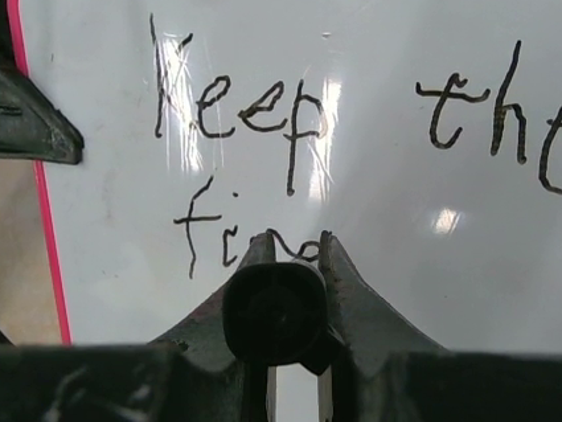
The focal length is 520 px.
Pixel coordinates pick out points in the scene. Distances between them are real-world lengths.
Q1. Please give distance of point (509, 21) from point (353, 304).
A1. about 115 millimeters

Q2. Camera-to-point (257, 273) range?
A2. about 82 millimeters

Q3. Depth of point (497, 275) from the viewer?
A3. about 184 millimeters

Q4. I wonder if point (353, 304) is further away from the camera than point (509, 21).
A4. no

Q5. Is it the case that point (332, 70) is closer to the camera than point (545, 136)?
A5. no

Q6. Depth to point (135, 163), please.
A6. about 245 millimeters

